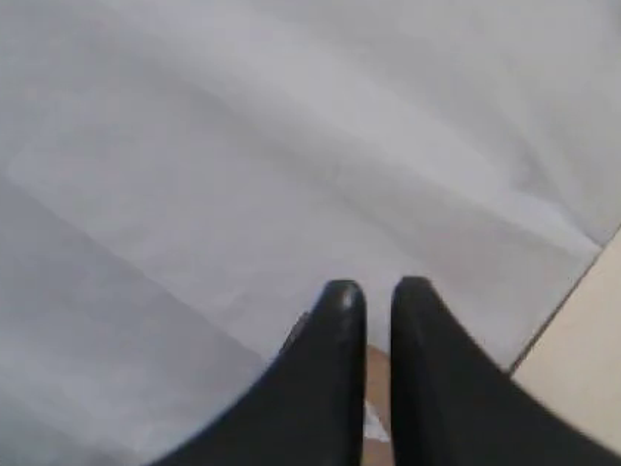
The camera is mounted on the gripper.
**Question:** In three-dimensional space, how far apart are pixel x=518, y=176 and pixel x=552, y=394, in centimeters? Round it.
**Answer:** ~19 cm

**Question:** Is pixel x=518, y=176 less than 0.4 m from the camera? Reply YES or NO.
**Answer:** NO

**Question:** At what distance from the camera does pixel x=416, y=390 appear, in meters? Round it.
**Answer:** Roughly 0.09 m.

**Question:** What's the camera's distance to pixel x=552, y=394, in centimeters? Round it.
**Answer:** It's 62 cm away.

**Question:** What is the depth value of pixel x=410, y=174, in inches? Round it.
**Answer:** That's 26 in.

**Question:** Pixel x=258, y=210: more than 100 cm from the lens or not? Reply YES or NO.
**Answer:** NO

